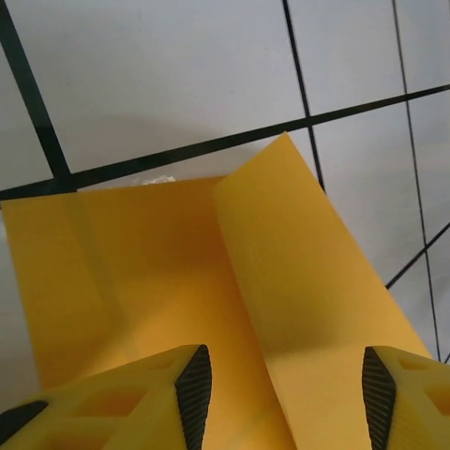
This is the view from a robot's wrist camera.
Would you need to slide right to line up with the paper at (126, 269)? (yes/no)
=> No
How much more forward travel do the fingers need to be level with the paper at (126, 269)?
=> 17 millimetres
